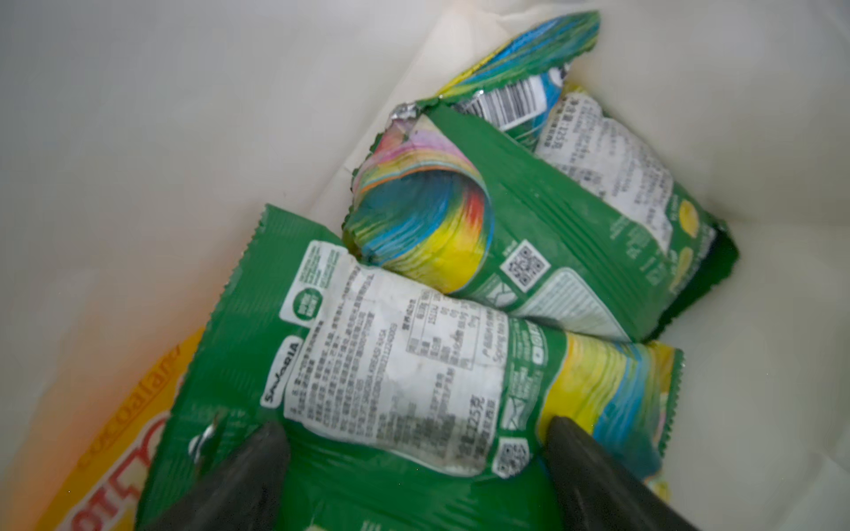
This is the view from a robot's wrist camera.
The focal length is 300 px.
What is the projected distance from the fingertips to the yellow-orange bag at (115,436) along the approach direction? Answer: The yellow-orange bag at (115,436) is 0.8 centimeters ahead.
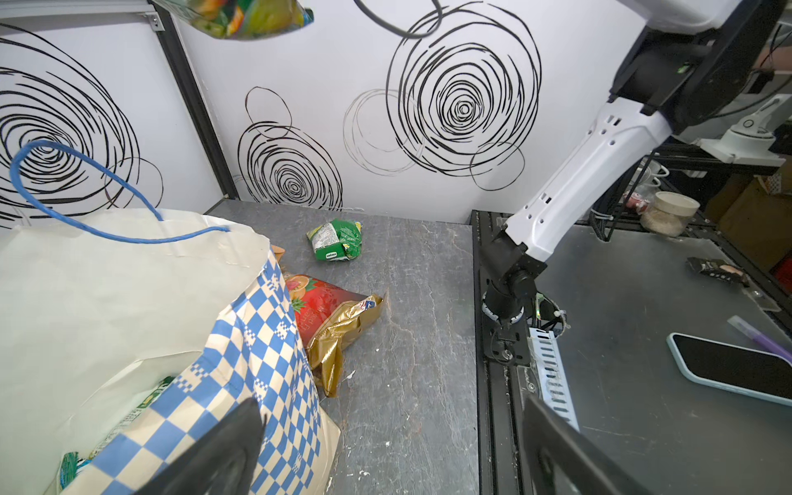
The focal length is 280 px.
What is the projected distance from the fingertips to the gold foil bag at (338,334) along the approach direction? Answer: The gold foil bag at (338,334) is 25.1 centimeters ahead.
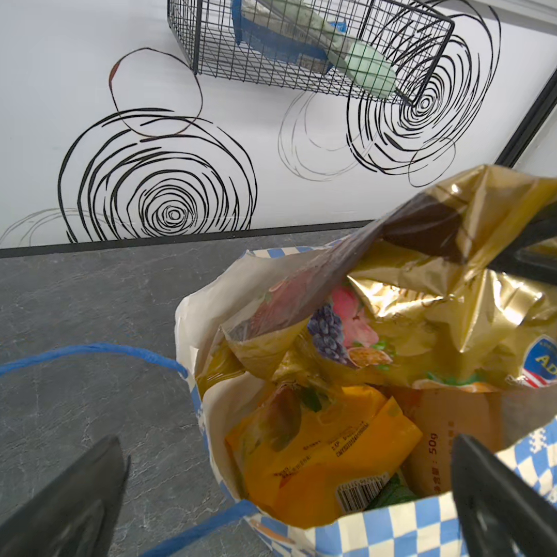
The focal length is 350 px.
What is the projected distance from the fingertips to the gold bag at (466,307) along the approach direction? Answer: The gold bag at (466,307) is 9.4 centimeters ahead.
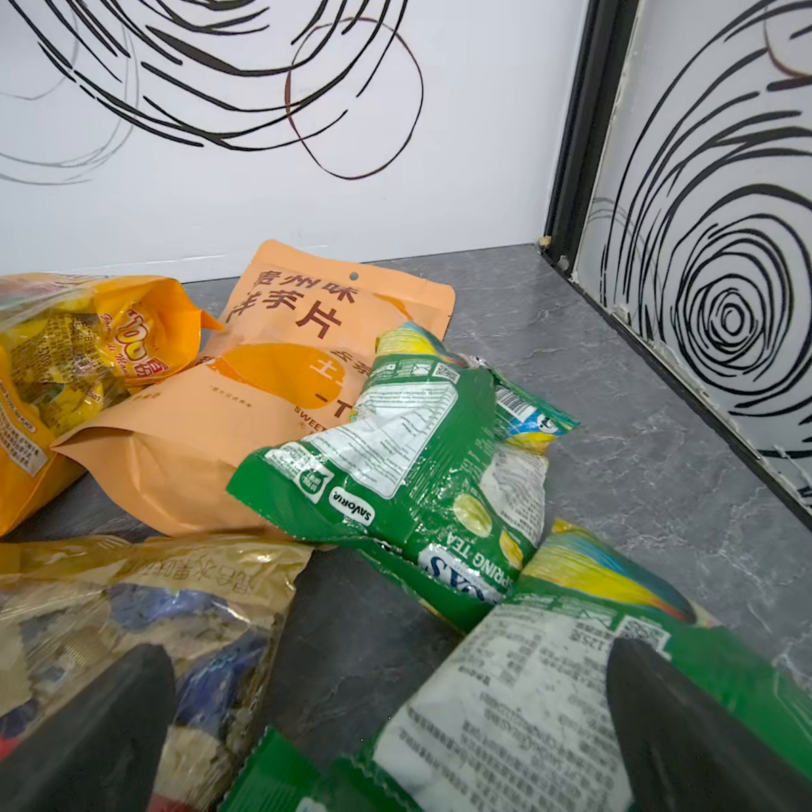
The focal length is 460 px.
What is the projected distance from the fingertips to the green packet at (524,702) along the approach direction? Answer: The green packet at (524,702) is 1.2 centimeters ahead.
